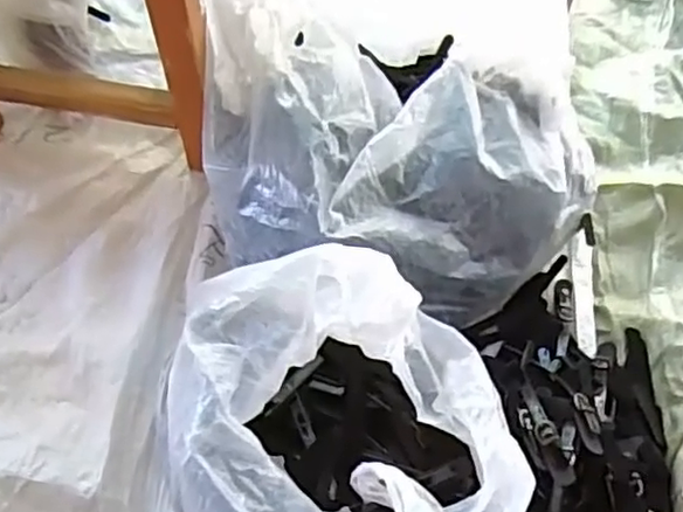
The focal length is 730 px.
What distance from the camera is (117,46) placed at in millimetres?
934

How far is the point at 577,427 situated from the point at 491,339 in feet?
0.48

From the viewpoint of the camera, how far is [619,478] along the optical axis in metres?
0.62

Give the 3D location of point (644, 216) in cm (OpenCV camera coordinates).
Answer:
(32.9, -3.9, 82.0)

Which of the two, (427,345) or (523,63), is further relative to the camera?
(523,63)

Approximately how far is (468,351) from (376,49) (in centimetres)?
34.3

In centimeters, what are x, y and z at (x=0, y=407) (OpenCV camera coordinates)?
(-33.7, 14.9, 69.4)

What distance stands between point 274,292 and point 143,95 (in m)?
0.34

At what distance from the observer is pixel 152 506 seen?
0.66 m

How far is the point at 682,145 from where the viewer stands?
88.5 centimetres

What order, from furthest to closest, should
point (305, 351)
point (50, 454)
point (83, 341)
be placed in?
1. point (83, 341)
2. point (50, 454)
3. point (305, 351)

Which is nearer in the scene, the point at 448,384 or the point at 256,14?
the point at 448,384

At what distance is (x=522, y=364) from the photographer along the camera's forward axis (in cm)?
69.4

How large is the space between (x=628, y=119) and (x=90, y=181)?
62.0cm

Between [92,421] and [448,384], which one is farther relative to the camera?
[92,421]

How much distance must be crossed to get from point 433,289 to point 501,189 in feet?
0.36

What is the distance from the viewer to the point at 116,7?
95.9cm

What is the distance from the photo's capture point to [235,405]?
1.798 ft

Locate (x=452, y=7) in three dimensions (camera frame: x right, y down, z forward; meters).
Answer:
(0.136, -0.304, 0.974)

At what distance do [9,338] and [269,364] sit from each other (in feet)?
1.12

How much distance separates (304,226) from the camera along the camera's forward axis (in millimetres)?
650

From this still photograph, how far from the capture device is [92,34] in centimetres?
93.0

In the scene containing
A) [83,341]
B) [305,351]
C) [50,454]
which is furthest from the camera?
[83,341]
